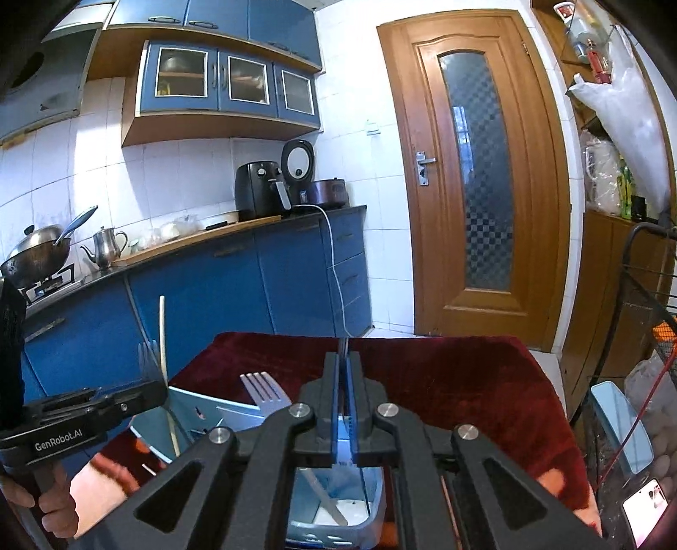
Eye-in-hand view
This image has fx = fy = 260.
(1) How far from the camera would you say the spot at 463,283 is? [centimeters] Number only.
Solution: 126.6
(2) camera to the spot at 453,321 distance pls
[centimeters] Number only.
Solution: 134.3
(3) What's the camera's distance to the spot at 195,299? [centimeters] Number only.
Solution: 69.4
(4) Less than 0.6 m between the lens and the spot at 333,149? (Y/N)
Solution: N
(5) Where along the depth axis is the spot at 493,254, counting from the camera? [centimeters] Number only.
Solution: 112.9
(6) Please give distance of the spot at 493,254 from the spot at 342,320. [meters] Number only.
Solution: 0.867
